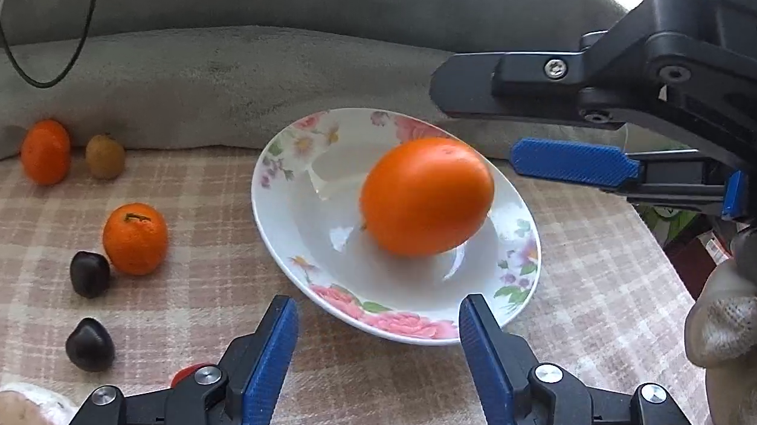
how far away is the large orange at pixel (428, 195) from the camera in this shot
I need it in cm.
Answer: About 16.9cm from the camera.
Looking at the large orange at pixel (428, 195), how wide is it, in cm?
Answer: Looks like 6.9cm.
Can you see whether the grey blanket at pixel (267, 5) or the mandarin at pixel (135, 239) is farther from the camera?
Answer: That would be the grey blanket.
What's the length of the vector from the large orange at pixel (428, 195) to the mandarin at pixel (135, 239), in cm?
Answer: I get 14.2cm.
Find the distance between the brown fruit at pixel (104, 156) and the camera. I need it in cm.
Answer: It's roughly 18.3cm from the lens.
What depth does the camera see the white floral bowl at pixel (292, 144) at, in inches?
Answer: I'd say 8.9in.
